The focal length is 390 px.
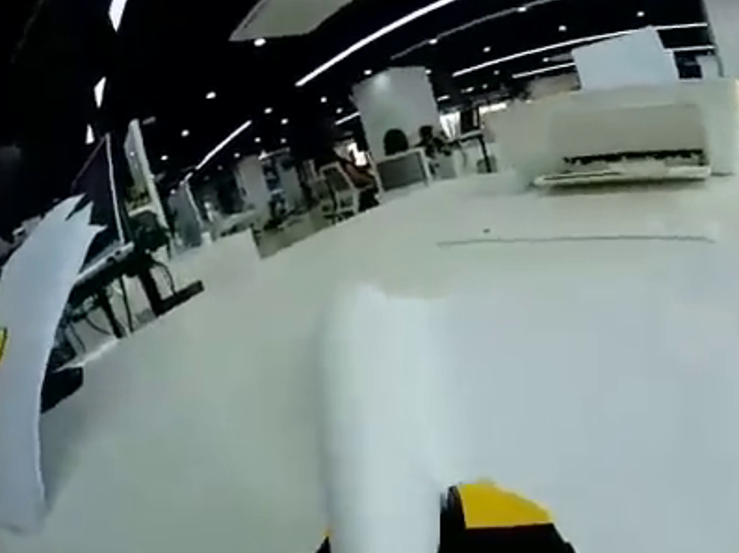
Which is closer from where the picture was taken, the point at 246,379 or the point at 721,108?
the point at 246,379

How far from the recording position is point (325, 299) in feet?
1.234

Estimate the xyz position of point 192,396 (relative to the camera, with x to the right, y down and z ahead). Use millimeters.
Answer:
(-140, 87, 269)

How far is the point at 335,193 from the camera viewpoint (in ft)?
13.257

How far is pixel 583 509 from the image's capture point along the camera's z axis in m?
0.088

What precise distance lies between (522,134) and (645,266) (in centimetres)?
44.4

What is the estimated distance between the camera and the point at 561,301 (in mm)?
215

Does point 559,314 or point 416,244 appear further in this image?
point 416,244

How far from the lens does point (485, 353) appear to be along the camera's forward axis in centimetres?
19.2

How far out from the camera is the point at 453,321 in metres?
0.239

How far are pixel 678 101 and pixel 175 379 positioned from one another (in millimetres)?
689

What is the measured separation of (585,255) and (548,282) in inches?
2.29

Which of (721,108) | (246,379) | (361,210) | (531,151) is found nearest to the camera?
(246,379)

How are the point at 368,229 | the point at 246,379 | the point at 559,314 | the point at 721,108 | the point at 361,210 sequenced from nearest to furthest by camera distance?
the point at 559,314
the point at 246,379
the point at 721,108
the point at 368,229
the point at 361,210

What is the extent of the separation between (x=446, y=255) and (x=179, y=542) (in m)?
0.335

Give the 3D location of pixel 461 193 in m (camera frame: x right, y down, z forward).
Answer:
(0.183, -0.171, 0.772)

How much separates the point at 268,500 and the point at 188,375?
0.684 feet

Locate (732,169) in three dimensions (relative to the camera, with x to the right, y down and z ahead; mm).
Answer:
(511, -177, 369)

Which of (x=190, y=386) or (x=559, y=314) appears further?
(x=190, y=386)

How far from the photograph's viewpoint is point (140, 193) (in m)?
3.047

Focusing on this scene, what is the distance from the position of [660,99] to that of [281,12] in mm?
3393

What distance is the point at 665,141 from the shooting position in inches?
17.52

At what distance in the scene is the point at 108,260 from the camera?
0.658 meters
